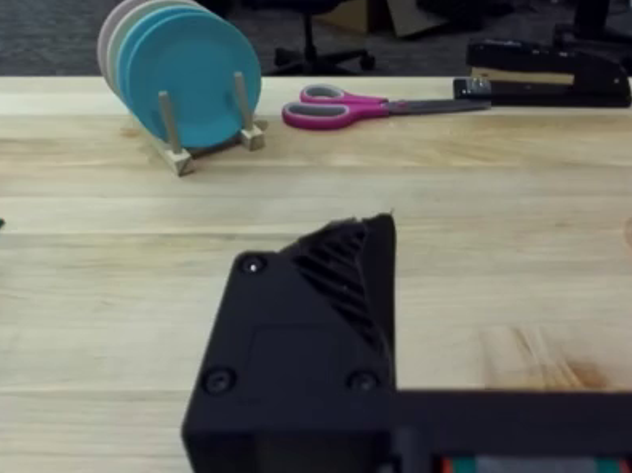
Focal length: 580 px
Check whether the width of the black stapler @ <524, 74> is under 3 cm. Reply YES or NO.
NO.
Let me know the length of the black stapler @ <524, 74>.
16.2 cm.
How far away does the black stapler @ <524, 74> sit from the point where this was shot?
59.1 cm.
